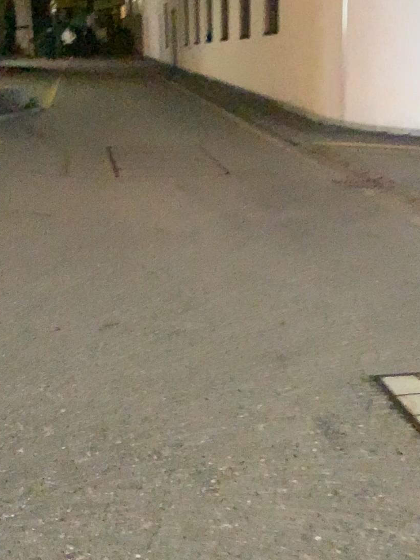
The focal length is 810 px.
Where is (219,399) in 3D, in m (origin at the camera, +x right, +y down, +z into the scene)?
(0.04, 0.47, 3.22)

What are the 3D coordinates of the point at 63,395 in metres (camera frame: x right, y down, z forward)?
(-0.58, 0.46, 3.22)

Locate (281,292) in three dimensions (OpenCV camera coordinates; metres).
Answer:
(0.39, 0.07, 4.42)

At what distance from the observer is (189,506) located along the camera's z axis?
8.21 ft

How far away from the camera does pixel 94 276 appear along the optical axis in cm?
458

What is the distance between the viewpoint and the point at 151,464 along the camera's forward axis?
2.74m

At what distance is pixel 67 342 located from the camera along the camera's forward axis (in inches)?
148

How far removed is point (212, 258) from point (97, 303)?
91 centimetres

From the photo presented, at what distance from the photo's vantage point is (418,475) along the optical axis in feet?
8.77

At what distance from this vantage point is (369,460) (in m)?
2.76

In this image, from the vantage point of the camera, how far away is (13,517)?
2.43 meters

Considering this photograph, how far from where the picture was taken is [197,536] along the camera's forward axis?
7.74 ft

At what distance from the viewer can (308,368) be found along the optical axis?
352 cm
